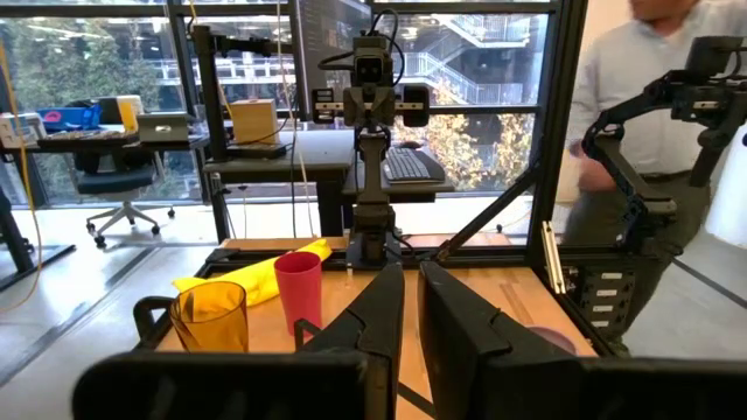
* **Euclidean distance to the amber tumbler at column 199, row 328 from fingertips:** 42.7 cm
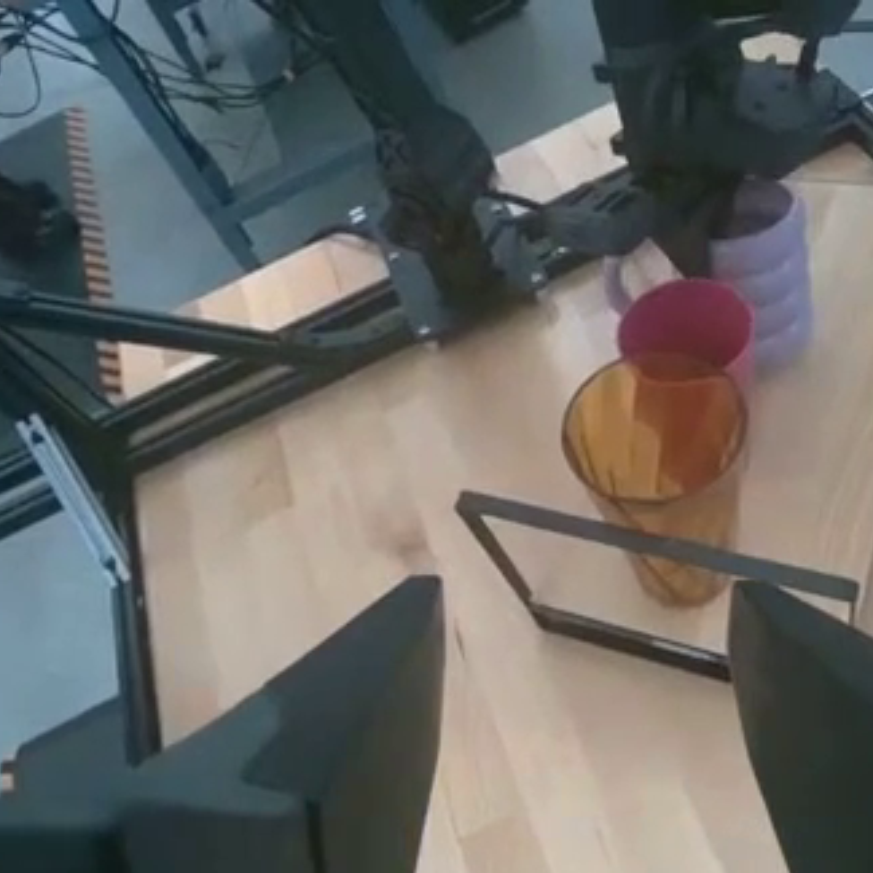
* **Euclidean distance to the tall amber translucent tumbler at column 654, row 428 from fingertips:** 39.2 cm
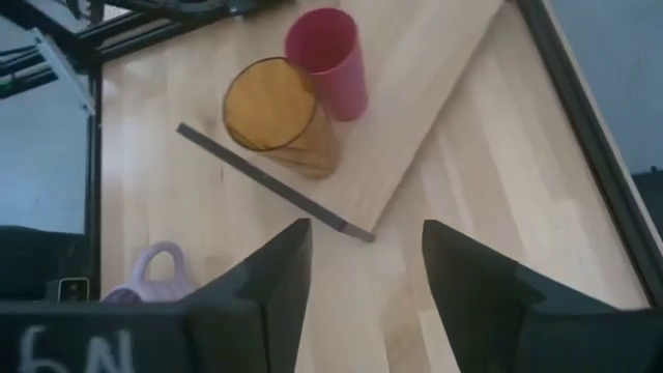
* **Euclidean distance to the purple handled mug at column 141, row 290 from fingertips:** 39.5 cm
